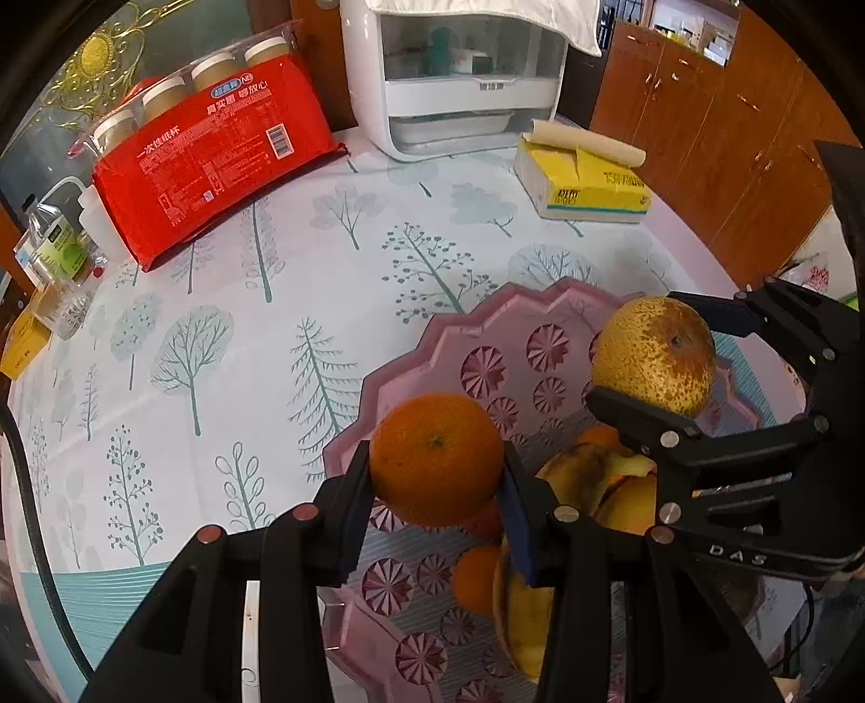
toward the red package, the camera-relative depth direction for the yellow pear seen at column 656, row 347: farther
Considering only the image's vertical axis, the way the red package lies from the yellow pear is up.
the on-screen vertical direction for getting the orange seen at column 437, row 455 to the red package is up
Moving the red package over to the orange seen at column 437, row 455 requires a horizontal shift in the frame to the right.
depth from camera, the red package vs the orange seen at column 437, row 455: farther
